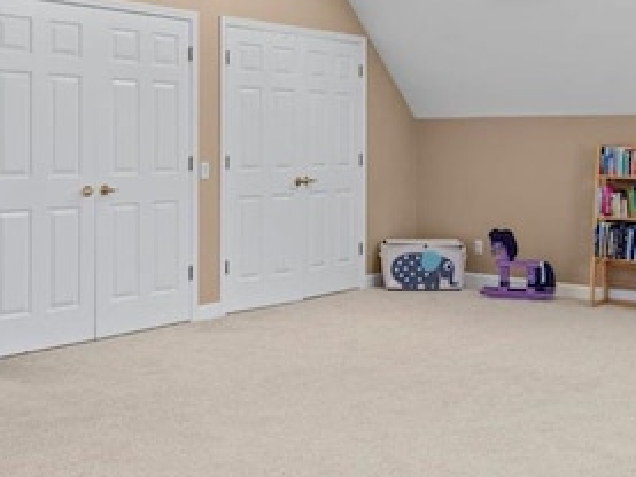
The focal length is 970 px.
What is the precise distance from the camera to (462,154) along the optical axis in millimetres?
7844

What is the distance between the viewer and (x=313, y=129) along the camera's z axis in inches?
280

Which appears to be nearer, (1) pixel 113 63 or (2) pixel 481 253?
(1) pixel 113 63

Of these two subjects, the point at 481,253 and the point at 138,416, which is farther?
the point at 481,253

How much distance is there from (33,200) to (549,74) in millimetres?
3781

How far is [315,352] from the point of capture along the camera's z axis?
5.41 m

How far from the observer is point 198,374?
4897 millimetres

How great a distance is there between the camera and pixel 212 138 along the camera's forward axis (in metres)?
6.30

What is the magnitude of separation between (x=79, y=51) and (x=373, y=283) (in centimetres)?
321

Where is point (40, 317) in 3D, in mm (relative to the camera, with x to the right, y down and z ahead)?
(-1521, 427, 5427)

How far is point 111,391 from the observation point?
15.1ft

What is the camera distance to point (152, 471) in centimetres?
351

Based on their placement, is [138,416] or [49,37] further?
[49,37]

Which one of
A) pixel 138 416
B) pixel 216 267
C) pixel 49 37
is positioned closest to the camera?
pixel 138 416

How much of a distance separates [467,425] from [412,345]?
1.55 metres

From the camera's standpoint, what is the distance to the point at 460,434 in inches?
154

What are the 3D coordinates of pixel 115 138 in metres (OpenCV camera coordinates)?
(-1.18, -0.59, 5.70)

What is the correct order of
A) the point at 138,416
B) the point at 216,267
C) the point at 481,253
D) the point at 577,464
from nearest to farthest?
the point at 577,464 → the point at 138,416 → the point at 216,267 → the point at 481,253

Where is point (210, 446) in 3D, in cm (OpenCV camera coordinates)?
(-41, 78, 379)

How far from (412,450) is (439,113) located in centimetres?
464

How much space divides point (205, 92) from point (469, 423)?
3.06 meters

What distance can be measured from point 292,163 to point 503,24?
5.93ft

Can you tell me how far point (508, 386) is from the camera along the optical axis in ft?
15.2
